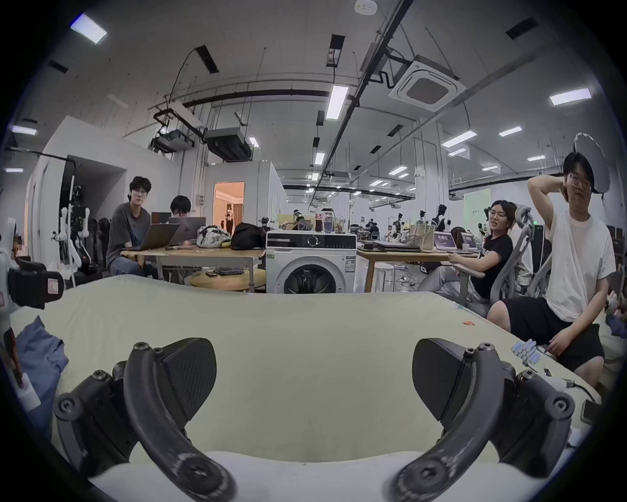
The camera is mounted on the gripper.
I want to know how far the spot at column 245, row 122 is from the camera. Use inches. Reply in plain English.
Looking through the camera, the spot at column 245, row 122 is about 221.1 inches away.

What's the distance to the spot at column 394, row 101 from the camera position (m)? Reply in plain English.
In this image, the depth of the spot at column 394, row 101 is roughly 4.226 metres.

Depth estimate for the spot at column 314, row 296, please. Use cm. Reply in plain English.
The depth of the spot at column 314, row 296 is 86.4 centimetres.

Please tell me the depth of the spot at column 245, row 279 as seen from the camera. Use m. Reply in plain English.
The spot at column 245, row 279 has a depth from the camera of 1.498 metres.

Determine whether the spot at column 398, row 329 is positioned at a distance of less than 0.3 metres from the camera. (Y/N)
N.

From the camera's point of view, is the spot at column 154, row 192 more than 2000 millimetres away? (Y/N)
Y.

